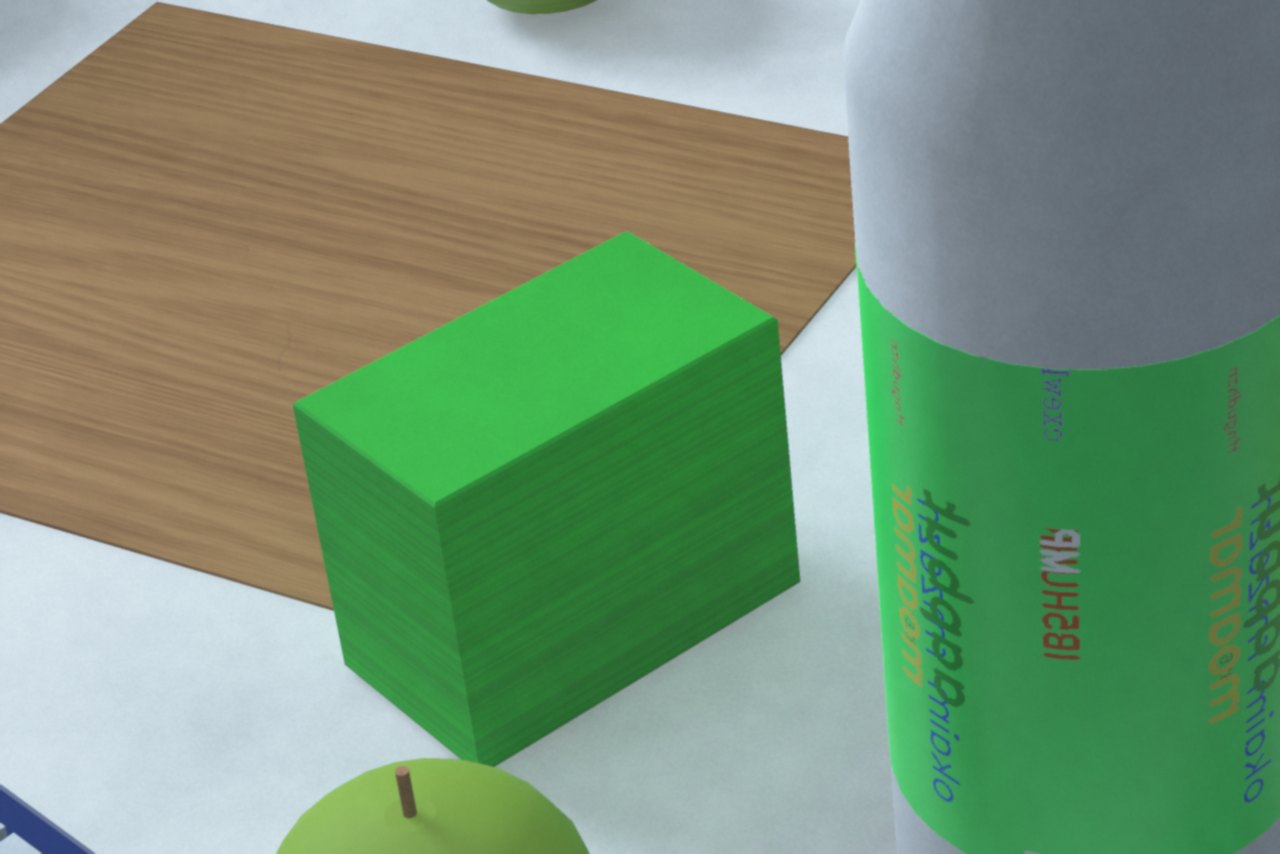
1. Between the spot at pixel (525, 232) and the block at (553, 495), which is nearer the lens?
The block at (553, 495).
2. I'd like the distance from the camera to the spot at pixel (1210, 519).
49.8 centimetres.
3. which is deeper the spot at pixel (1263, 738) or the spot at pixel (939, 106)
The spot at pixel (1263, 738).
